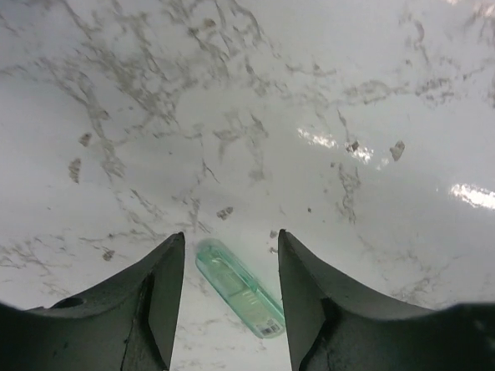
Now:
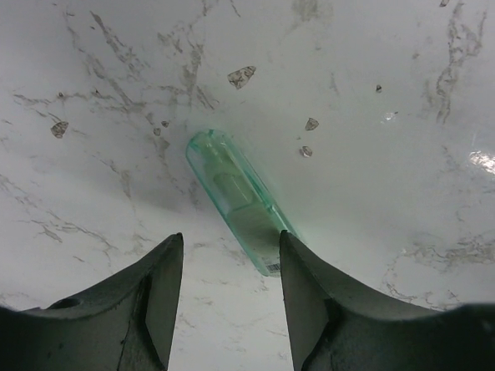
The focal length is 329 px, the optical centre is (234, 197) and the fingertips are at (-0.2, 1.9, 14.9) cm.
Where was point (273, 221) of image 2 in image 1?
[259, 298]
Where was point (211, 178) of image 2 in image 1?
[214, 276]
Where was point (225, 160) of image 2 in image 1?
[222, 264]
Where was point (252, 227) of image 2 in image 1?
[246, 304]
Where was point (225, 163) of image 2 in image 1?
[222, 266]
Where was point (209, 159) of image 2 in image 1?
[212, 264]
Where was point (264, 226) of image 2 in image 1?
[253, 302]
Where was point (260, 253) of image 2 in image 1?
[255, 322]
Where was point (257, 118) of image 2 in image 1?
[238, 234]
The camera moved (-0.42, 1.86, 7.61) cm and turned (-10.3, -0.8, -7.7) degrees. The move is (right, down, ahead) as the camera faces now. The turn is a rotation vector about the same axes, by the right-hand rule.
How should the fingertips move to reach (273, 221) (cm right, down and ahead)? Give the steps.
In image 1: (259, 298)
Lens distortion: small
With the camera's turn undone = (259, 298) rotated by (10.3, 0.8, 7.7) degrees = (253, 239)
Disparity in x = 253 - 273 = -20 px
Pixels from centre = 253 - 234 = 19 px
Depth = (focal length * move right - pixels from centre * move ahead) / disparity = (329 * (-0.42) - 19 * 7.61) / (-20) = (-138.18 - 144.59) / (-20) = -282.77 / (-20) = 14.1 cm
Right of the camera = (x - centre x) * depth / focal length = (273 - 234) * 14.1 / 329 = 1.7 cm
Down from the camera = (y - centre y) * depth / focal length = (221 - 197) * 14.1 / 329 = 1.0 cm
From the fingertips = (right, down, depth) - fingertips = (1.7, 1.0, 14.1) - (-0.2, 1.9, 14.9) = (1.9, -0.9, -0.8) cm
Would closing now pinch that exact spot? maybe
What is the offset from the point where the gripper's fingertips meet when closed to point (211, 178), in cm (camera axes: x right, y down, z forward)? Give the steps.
In image 1: (214, 276)
Lens distortion: small
With the camera's turn undone = (214, 276) rotated by (10.3, 0.8, 7.7) degrees = (213, 213)
Disparity in y = 213 - 178 = 35 px
Pixels from centre = 213 - 197 = 16 px
Depth = (focal length * move down - pixels from centre * move ahead) / disparity = (329 * 1.86 - 16 * 7.61) / 35 = (611.94 - 121.76) / 35 = 490.18 / 35 = 14.0 cm
Right of the camera = (x - centre x) * depth / focal length = (211 - 234) * 14.0 / 329 = -1.0 cm
Down from the camera = (y - centre y) * depth / focal length = (178 - 197) * 14.0 / 329 = -0.8 cm
From the fingertips = (right, down, depth) - fingertips = (-1.0, -0.8, 14.0) - (-0.2, 1.9, 14.9) = (-0.8, -2.7, -0.9) cm
Would closing now pinch that exact spot? no
